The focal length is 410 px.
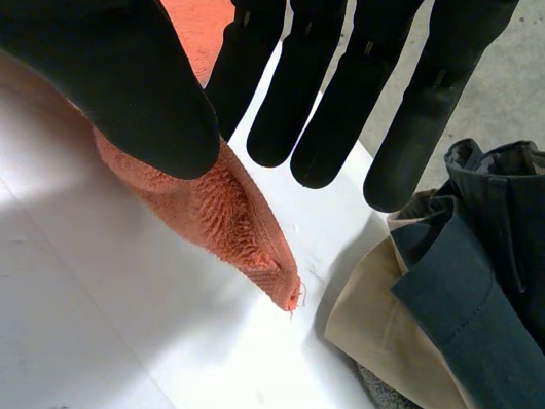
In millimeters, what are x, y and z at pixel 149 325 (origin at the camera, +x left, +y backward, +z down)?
(53, -173, 52)

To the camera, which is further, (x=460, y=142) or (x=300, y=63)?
(x=460, y=142)

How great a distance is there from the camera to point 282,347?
22.7 centimetres

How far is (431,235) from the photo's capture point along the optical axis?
0.208 m

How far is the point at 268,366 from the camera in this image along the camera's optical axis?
0.695 feet

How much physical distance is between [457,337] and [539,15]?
515mm

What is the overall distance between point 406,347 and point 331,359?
0.049 metres

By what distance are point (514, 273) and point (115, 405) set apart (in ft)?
0.599

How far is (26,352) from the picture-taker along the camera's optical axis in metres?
0.133

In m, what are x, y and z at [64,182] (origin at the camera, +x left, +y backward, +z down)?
(0.095, -0.181, -0.010)

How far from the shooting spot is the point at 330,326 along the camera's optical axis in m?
0.245

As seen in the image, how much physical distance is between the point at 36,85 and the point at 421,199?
10.30 inches

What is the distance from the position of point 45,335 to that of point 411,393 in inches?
7.67

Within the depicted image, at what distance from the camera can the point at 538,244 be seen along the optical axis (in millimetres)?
185

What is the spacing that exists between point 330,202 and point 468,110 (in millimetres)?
315

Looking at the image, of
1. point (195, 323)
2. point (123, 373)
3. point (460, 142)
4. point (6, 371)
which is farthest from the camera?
point (460, 142)

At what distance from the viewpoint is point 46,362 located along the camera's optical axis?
13.6cm

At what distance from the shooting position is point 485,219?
20.6 cm

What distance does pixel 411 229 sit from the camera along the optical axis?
0.215 meters

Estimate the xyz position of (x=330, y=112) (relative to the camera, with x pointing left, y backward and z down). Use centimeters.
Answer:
(-1.9, -13.3, -3.0)

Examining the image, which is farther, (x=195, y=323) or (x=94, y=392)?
(x=195, y=323)

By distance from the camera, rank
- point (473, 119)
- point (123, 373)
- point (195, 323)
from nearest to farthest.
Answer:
1. point (123, 373)
2. point (195, 323)
3. point (473, 119)

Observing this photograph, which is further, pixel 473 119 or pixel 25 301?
pixel 473 119
